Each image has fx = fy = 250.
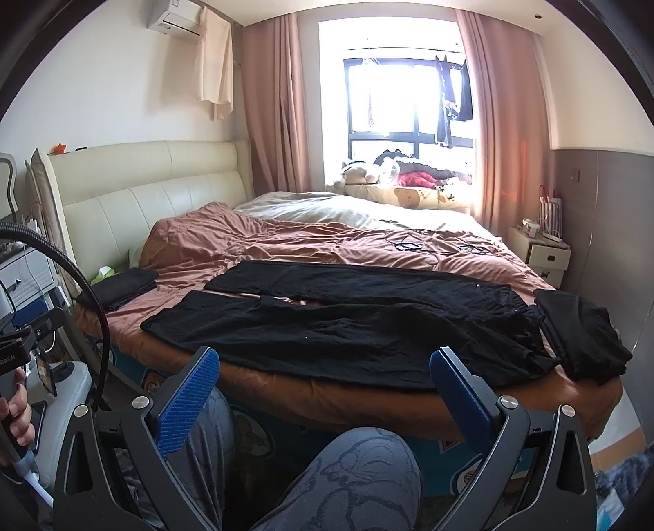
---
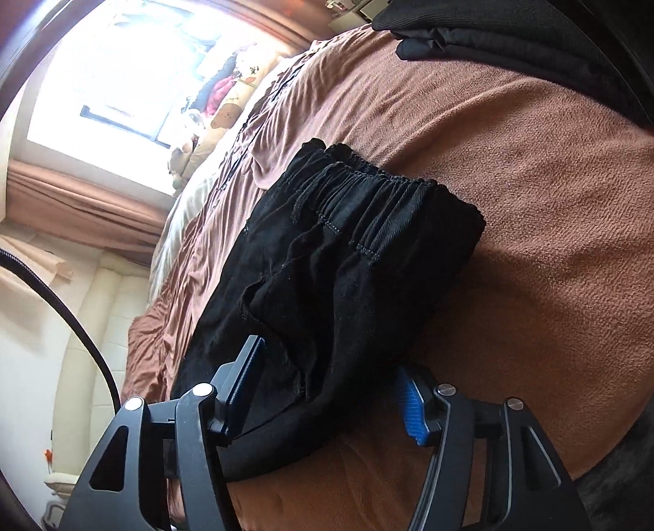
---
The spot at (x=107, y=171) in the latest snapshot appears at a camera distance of 119.4 centimetres.
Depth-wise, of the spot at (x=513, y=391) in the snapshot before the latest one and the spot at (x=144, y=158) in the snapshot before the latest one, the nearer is the spot at (x=513, y=391) in the snapshot before the latest one.
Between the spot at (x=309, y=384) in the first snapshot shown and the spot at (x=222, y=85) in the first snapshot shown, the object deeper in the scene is the spot at (x=222, y=85) in the first snapshot shown.
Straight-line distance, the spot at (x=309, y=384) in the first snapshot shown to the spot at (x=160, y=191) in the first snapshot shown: 129.3 centimetres.
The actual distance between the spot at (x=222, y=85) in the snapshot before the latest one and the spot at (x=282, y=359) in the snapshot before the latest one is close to 184.1 centimetres.
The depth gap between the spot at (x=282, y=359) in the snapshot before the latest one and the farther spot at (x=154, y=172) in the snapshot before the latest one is 70.0 centimetres.
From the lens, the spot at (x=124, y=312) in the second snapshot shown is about 135.5 centimetres away.
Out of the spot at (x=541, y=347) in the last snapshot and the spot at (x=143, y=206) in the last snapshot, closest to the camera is the spot at (x=541, y=347) in the last snapshot.
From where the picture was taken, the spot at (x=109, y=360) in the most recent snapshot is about 105.3 centimetres away.
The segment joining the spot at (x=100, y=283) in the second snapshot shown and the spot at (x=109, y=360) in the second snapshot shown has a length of 68.7 centimetres.
